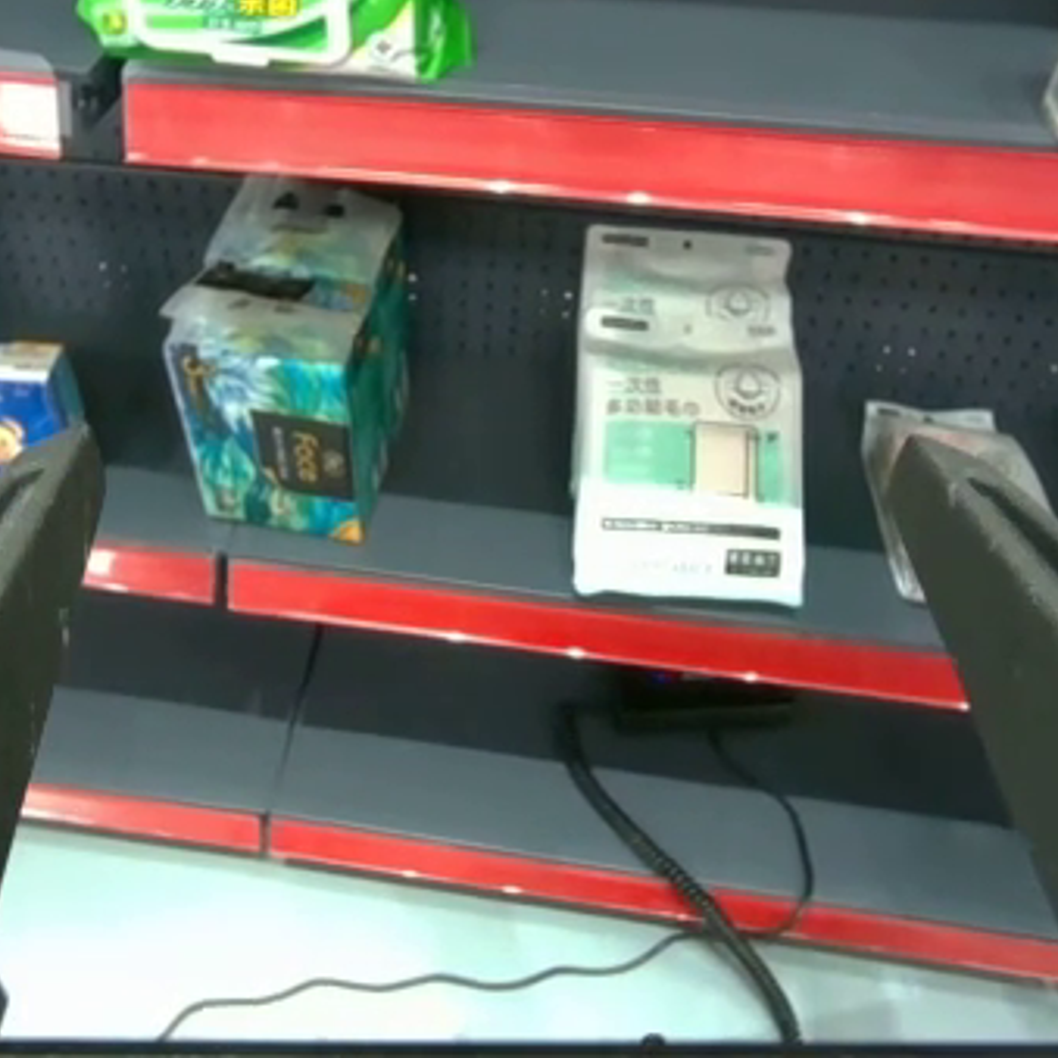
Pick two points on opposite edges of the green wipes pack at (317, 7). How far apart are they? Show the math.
Real size ≈ 19.0 cm
Edge pixels: (79, 7), (457, 7)
Apparent size = 457 - 79 = 378 px
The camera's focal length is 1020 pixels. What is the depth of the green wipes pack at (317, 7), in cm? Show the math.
Depth = focal length · real size / apparent size = 1020 · 19.0 / 378 = 51.3 cm
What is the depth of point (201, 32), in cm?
50.0
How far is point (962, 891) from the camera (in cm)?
102.9
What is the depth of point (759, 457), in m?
0.78
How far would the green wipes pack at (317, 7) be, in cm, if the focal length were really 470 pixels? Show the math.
Depth = focal length · real size / apparent size = 470 · 19.0 / 378 = 23.6 cm
